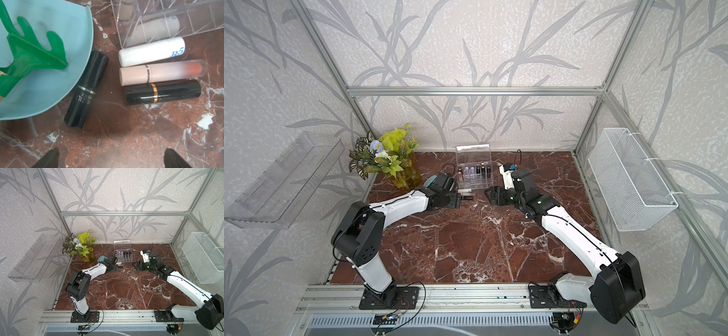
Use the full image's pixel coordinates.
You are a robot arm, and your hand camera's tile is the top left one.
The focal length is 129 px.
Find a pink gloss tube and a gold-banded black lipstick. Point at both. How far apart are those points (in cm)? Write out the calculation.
Pink gloss tube: at (162, 74), depth ≈ 13.4 cm
Gold-banded black lipstick: at (162, 92), depth ≈ 13.1 cm
Difference in the image plane ≈ 1.8 cm
Depth difference = 13.4 - 13.1 = 0.3 cm
Total distance = sqrt(difference in the image plane^2 + depth difference^2) = sqrt(1.8^2 + 0.3^2) = 1.8 cm
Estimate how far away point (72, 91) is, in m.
0.14
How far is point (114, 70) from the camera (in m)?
0.15
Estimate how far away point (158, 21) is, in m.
0.14
